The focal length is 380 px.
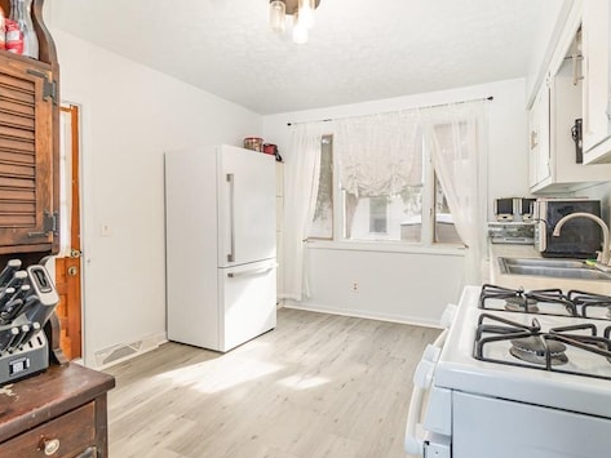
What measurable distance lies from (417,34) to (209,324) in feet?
9.21

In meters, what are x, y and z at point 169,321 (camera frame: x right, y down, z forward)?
(-1.26, 0.86, 3.46)

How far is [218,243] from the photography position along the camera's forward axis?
3.20 metres

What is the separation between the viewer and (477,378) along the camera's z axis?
779 millimetres

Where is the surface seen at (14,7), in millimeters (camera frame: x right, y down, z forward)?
(-922, -703, 1181)

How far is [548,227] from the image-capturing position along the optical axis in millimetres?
2513

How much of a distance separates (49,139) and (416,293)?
12.1 feet

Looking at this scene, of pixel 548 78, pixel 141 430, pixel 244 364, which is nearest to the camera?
pixel 141 430

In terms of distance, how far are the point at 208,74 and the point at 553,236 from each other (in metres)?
3.05

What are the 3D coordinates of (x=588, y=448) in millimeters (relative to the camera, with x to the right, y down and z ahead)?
(518, 403, 699)

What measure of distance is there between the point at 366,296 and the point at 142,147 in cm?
282

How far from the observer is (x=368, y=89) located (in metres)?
3.90

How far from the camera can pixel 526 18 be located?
2.51 m

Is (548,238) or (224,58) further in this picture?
(224,58)

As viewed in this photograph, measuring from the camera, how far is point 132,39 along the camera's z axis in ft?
8.99

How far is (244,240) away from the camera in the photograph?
11.2 feet

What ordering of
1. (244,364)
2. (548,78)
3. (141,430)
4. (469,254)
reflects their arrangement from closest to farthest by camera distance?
(141,430) → (548,78) → (244,364) → (469,254)

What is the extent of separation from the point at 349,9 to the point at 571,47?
124 centimetres

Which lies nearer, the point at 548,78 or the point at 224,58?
the point at 548,78

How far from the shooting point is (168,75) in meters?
3.45

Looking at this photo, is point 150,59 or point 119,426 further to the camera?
point 150,59

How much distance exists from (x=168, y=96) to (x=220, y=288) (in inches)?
72.3

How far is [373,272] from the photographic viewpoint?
14.2ft
